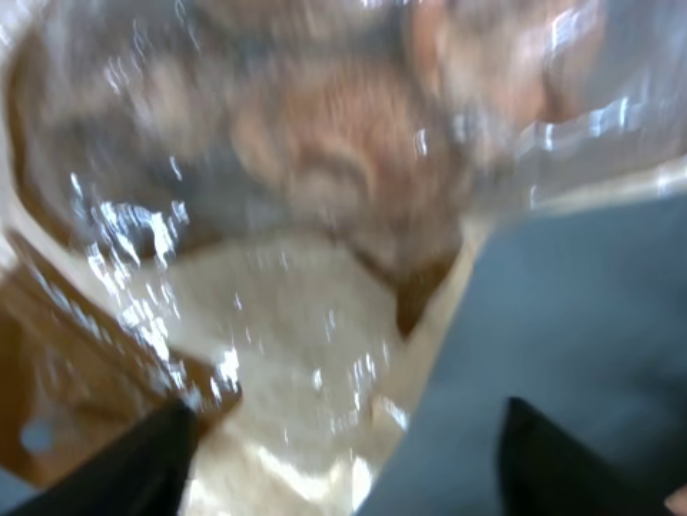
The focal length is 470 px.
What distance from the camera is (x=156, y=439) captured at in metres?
0.076

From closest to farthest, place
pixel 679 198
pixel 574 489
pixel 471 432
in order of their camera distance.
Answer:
pixel 574 489 → pixel 679 198 → pixel 471 432

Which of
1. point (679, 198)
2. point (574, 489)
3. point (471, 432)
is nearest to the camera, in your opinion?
point (574, 489)

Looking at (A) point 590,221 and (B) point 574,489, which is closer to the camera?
(B) point 574,489

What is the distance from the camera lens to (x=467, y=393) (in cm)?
14.9

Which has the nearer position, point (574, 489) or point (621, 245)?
point (574, 489)

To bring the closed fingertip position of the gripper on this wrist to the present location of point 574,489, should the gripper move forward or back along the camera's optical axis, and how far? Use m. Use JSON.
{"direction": "back", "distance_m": 0.033}

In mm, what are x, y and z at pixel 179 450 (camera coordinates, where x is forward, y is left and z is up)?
(85, 30, -35)

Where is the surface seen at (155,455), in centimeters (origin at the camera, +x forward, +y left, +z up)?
(7.4, 3.0, -3.2)

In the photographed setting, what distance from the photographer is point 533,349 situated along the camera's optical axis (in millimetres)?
145

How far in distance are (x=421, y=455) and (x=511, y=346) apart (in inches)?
1.87

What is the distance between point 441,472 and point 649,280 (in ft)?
0.294

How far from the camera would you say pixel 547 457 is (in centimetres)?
6.9

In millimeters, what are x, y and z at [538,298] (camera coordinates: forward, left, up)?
(140, -59, -12)

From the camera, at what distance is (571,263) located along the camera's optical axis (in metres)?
0.137

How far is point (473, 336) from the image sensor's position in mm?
143

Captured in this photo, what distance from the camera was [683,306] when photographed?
141 millimetres

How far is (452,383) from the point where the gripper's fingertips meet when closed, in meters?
0.064

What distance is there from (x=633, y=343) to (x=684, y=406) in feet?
0.094

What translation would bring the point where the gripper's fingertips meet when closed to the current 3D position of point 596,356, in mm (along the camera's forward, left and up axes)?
(51, -81, 3)

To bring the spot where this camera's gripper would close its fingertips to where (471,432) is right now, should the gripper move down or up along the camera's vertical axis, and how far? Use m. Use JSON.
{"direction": "down", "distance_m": 0.023}

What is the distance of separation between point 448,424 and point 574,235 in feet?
0.233

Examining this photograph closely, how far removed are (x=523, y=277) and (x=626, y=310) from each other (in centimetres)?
3.5

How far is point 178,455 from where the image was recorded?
84 millimetres

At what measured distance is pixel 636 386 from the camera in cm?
14.8

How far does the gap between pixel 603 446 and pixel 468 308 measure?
0.069 m
